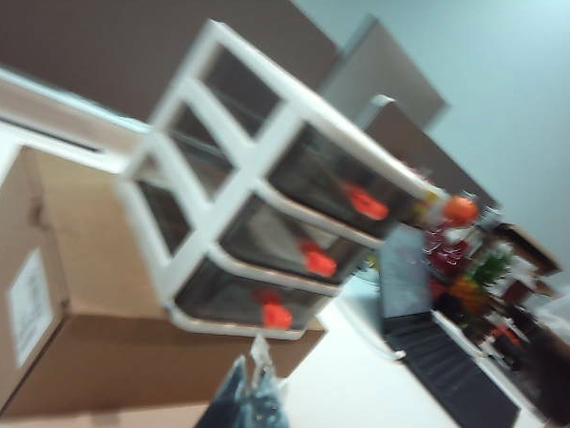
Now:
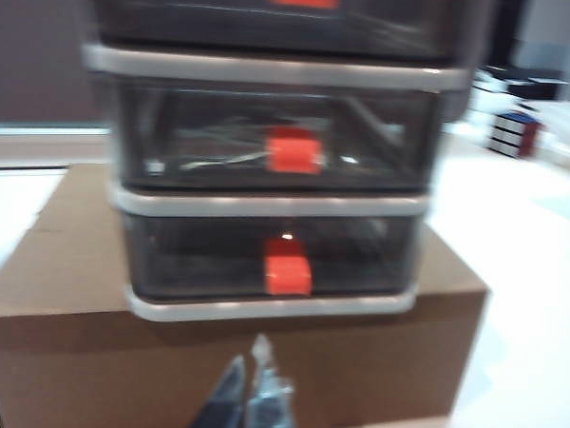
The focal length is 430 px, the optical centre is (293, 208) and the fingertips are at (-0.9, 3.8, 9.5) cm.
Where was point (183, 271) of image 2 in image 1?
[220, 303]
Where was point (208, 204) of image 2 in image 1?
[264, 274]
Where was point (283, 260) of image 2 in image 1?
[275, 308]
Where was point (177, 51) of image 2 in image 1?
[301, 205]
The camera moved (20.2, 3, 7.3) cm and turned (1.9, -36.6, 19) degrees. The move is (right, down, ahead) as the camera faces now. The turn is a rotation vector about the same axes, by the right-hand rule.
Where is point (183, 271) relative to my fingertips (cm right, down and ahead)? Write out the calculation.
Match in image 1: (220, 303)
Lens distortion: small
Without the rotation = (220, 303) rotated by (-1.9, 36.6, -19) degrees = (553, 302)
Parallax in x = 553 - 183 = 370 px
Pixels from centre = 553 - 293 = 260 px
Depth = (focal length · move right - pixels from centre · move ahead) / parallax = (430 · 20.2 - 260 · 7.3) / 370 = (8686 - 1898) / 370 = 6788 / 370 = 18.3 cm
Right of the camera = (x - centre x) · depth / focal length = (183 - 293) · 18.3 / 430 = -4.7 cm
Down from the camera = (y - centre y) · depth / focal length = (271 - 208) · 18.3 / 430 = 2.7 cm
Offset = (right, down, depth) - fingertips = (-4.7, 2.7, 18.3) - (-0.9, 3.8, 9.5) = (-3.8, -1.1, 8.8) cm
Between the fingers? no
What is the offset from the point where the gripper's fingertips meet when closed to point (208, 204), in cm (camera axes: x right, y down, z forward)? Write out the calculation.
Match in image 1: (264, 274)
Lens distortion: small
Without the rotation = (264, 274) rotated by (-1.9, 36.6, -19) degrees = (598, 258)
Parallax in x = 598 - 208 = 390 px
Pixels from centre = 598 - 293 = 305 px
Depth = (focal length · move right - pixels from centre · move ahead) / parallax = (430 · 20.2 - 305 · 7.3) / 390 = (8686 - 2226.5) / 390 = 6459.5 / 390 = 16.6 cm
Right of the camera = (x - centre x) · depth / focal length = (208 - 293) · 16.6 / 430 = -3.3 cm
Down from the camera = (y - centre y) · depth / focal length = (204 - 208) · 16.6 / 430 = -0.2 cm
Offset = (right, down, depth) - fingertips = (-3.3, -0.2, 16.6) - (-0.9, 3.8, 9.5) = (-2.4, -4.0, 7.1) cm
Between the fingers? no
